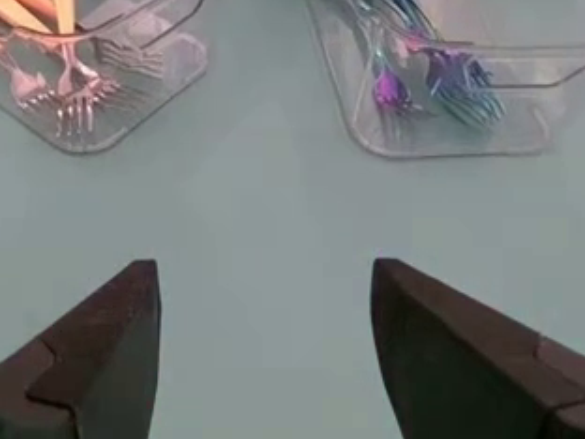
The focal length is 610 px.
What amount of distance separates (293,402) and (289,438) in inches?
0.71

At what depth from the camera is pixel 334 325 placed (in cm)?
34.8

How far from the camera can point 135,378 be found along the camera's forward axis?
0.294ft

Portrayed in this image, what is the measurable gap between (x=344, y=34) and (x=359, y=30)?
0.045ft

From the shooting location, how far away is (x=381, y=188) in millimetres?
411

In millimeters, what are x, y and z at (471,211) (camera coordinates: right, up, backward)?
(112, 6, -412)

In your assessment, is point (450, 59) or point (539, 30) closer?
point (450, 59)

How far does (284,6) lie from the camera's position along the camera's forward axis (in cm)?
51.0

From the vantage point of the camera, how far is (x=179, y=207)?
1.233 ft

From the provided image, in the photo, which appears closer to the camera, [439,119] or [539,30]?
[439,119]

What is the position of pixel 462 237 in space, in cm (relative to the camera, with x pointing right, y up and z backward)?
(10.3, -1.0, -39.9)

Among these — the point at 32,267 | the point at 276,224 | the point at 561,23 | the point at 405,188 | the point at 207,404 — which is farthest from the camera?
the point at 561,23

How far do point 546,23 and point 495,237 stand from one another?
24.2 cm

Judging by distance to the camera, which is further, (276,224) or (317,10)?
(317,10)

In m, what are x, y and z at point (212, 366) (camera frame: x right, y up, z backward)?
(-0.042, -0.077, -0.321)

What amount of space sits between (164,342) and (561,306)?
0.753ft

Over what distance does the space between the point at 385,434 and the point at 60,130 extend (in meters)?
0.27

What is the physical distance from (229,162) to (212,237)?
0.198 ft

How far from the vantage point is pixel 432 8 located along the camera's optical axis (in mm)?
535

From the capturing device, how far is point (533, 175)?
43.8 cm

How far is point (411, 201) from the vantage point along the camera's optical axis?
408 millimetres

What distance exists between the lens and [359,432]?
317 millimetres

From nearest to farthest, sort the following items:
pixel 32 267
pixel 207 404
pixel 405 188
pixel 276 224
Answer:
pixel 207 404 → pixel 32 267 → pixel 276 224 → pixel 405 188
